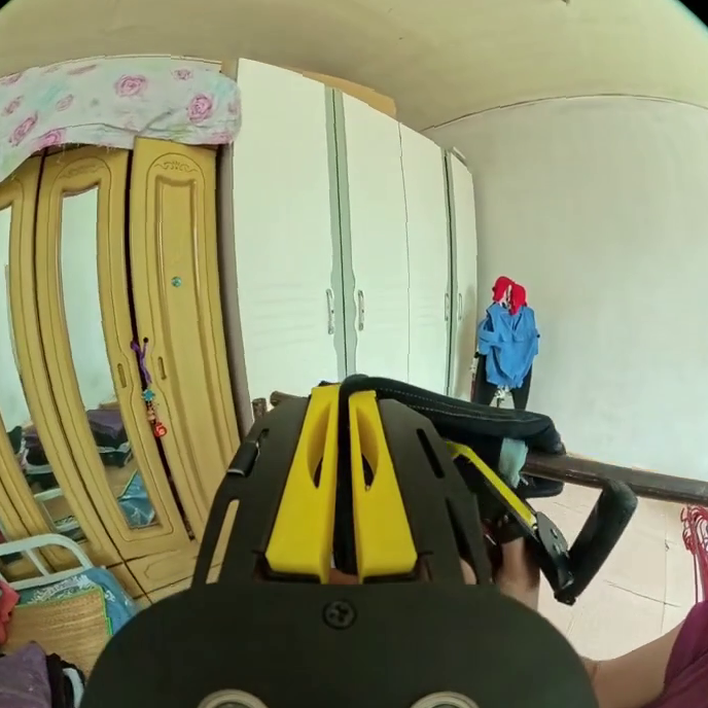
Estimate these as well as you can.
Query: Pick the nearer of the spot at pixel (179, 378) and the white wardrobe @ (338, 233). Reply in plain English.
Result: The spot at pixel (179, 378) sits closer.
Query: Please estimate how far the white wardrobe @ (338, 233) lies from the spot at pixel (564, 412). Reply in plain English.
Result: They're about 3.40 metres apart.
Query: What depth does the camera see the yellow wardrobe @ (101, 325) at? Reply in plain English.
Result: Around 1.16 metres.
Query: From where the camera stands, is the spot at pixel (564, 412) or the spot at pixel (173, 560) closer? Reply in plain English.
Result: It's the spot at pixel (173, 560).
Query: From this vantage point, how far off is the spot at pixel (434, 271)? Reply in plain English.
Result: It's roughly 2.83 metres from the lens.
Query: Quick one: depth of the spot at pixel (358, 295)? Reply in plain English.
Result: The depth is 2.13 metres.
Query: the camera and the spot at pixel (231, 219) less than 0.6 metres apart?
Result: No.
